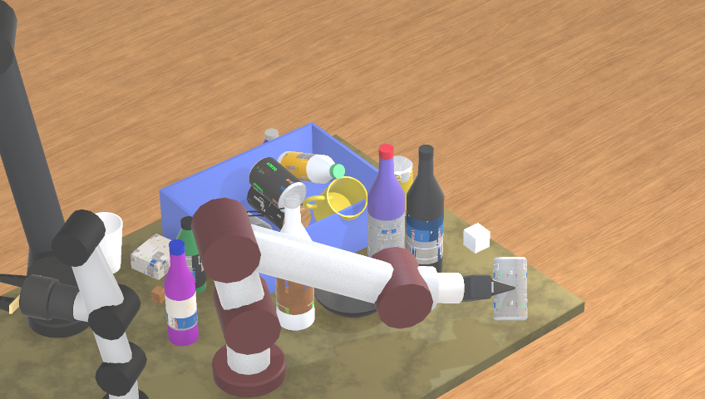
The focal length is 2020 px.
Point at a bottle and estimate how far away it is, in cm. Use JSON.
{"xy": [180, 298], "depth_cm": 390.5}
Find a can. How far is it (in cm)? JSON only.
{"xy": [275, 181], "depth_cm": 417.6}
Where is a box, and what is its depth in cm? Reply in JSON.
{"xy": [152, 257], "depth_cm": 414.4}
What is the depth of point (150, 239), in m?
4.192
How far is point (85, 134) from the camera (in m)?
5.894
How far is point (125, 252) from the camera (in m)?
4.221
